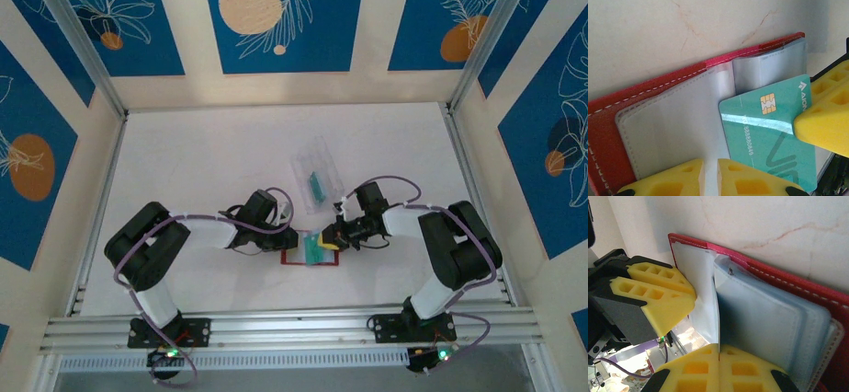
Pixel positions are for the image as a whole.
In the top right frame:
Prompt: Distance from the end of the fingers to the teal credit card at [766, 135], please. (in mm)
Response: Roughly 40 mm.

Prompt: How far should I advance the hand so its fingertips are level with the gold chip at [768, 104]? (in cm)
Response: 2.5 cm forward.

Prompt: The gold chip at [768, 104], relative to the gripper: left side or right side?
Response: Right!

